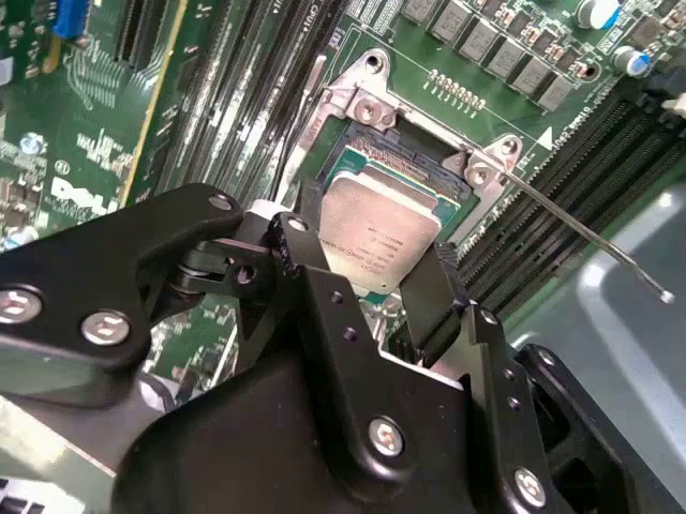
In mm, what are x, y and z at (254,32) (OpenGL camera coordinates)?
(-27, 68, -129)

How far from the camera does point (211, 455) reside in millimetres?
55

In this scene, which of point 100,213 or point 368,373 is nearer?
point 368,373

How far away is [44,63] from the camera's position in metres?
0.124

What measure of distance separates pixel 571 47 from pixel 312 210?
3.74 inches

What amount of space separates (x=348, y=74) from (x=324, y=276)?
0.251 ft

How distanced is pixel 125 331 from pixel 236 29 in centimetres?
10.4

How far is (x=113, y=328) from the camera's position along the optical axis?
6.1cm

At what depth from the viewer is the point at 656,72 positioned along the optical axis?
125 mm

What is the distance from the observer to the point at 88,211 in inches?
6.57

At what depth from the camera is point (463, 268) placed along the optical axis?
17.9cm

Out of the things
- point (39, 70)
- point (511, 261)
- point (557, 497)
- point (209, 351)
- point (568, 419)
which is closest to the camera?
point (557, 497)

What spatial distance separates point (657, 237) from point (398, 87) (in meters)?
0.115

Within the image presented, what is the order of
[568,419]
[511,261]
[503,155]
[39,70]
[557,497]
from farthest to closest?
[511,261]
[503,155]
[39,70]
[568,419]
[557,497]

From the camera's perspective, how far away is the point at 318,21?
0.127 meters

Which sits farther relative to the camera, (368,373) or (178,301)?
(178,301)

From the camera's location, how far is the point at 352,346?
2.99 inches

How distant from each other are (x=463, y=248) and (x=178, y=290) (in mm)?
116

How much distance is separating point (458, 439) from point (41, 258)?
0.257ft

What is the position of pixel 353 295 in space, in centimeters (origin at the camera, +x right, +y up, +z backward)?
(0.2, -0.9, -9.1)

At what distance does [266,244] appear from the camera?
0.365ft

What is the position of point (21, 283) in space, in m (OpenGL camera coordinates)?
(-0.046, -0.004, -0.060)

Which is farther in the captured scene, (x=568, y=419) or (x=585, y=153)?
(x=585, y=153)
